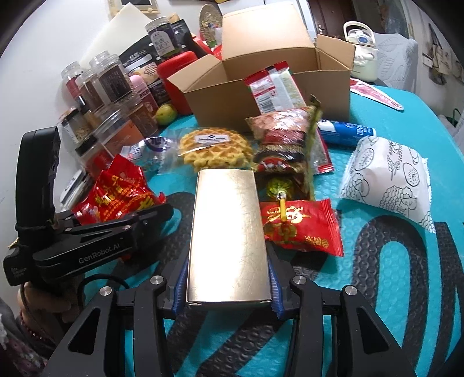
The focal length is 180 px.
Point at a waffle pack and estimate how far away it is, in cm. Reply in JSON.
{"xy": [215, 148], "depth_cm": 19.8}
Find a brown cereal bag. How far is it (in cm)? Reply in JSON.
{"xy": [281, 136], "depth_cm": 12.8}
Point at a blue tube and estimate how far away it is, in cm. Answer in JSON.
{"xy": [345, 132], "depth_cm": 16.1}
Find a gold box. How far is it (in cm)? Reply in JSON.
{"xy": [229, 235], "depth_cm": 10.3}
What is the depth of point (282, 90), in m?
0.164
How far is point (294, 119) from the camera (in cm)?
12.9
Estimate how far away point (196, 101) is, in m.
0.232
